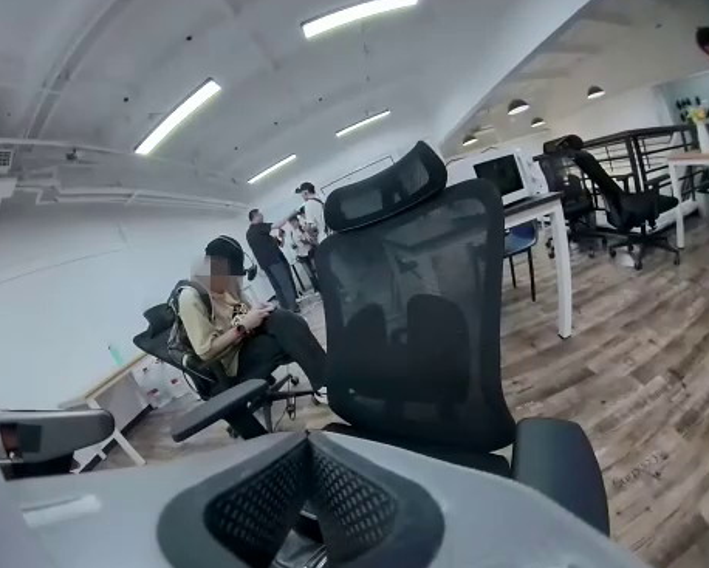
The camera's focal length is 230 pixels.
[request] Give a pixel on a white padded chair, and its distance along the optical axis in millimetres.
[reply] not in the image
[request] How far are pixel (191,279) and pixel (206,228) from each other?
[reply] 3707 millimeters
[request] Camera-to-pixel (98,301) range?
[reply] 1652 millimeters
